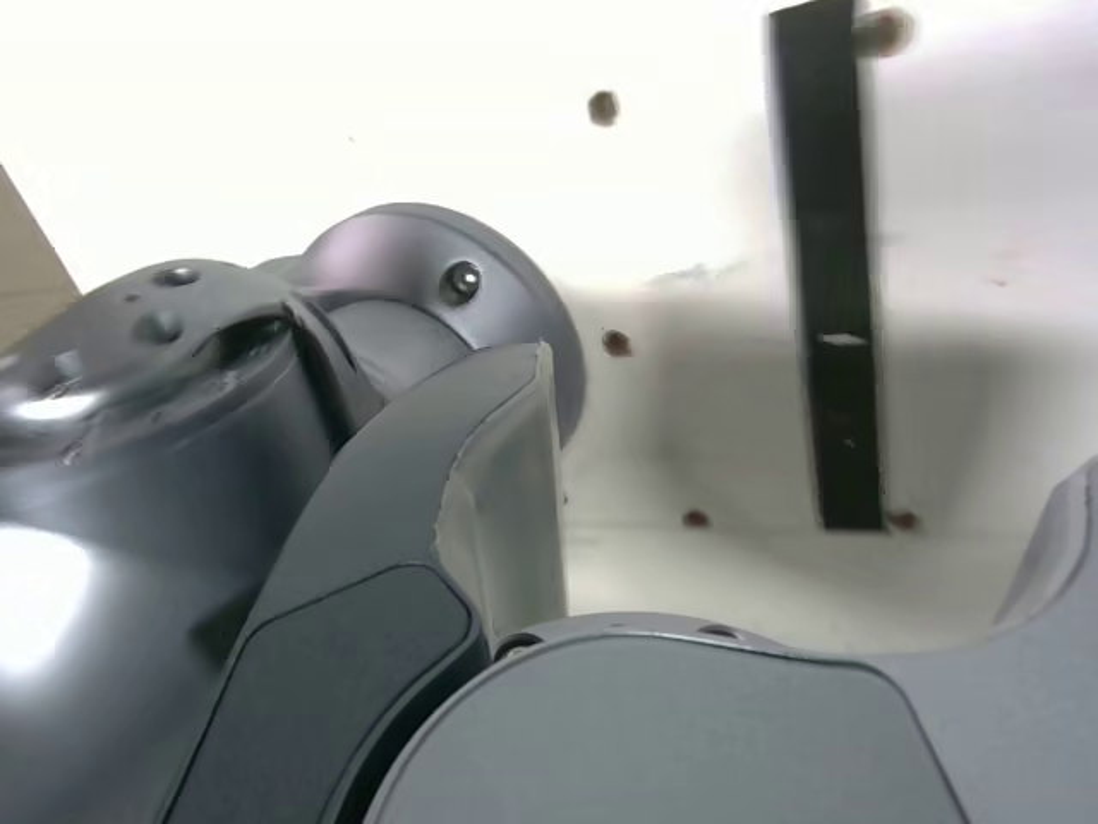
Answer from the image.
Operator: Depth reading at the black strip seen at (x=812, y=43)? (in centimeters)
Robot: 14.7 cm
